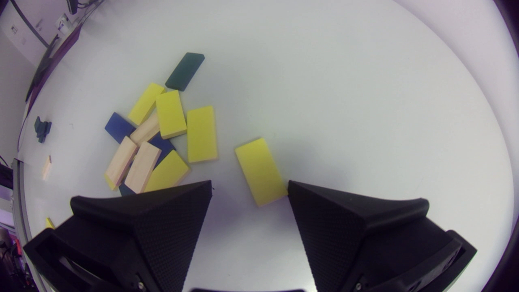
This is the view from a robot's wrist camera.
Taking its longest dimension, the single yellow brick seen at <259, 170> measures about 1.6 in.
To fit around the single yellow brick seen at <259, 170>, the fingers should spread 0.8 in.
